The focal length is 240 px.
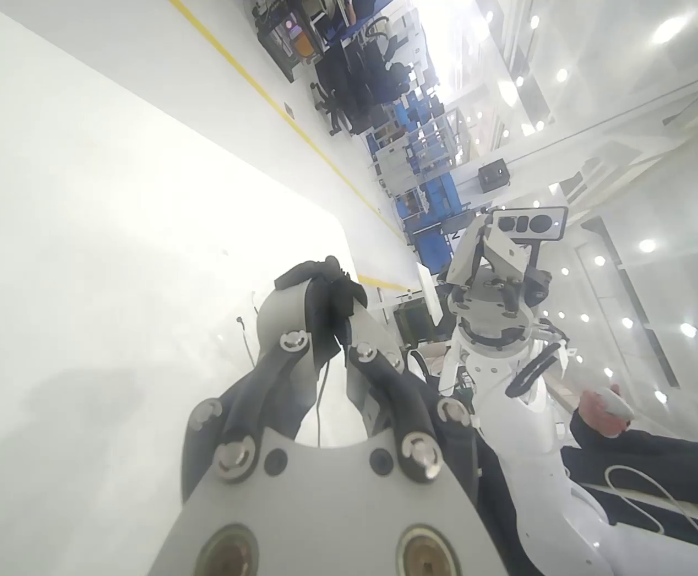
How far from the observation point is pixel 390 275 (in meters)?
3.929

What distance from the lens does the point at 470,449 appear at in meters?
0.068

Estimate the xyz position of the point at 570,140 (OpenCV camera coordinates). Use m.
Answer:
(3.679, -2.478, 4.326)

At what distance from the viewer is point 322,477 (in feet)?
0.187

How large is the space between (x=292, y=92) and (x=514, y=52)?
4.824 m

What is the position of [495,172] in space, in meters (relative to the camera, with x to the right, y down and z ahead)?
(2.727, -2.174, 4.783)

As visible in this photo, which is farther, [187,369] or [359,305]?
[187,369]

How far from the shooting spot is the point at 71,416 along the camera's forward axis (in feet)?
0.521

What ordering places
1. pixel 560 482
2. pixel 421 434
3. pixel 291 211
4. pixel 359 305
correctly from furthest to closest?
1. pixel 291 211
2. pixel 560 482
3. pixel 359 305
4. pixel 421 434

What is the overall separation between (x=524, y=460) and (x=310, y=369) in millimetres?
423

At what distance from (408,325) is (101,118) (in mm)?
3450

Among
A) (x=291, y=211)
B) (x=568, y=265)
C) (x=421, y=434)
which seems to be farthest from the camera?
(x=568, y=265)

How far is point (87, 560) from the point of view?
14.8 cm

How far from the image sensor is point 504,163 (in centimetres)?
469.5

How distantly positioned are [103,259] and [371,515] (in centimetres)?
27.5

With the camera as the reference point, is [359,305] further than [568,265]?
No

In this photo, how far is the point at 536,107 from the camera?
4782 mm

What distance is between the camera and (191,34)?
145.5 cm

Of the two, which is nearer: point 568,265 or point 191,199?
point 191,199

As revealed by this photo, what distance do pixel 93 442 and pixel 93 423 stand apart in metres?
0.012

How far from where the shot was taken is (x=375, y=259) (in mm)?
3516

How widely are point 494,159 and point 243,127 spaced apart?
16.022ft

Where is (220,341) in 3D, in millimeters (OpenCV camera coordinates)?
(-152, 63, 279)
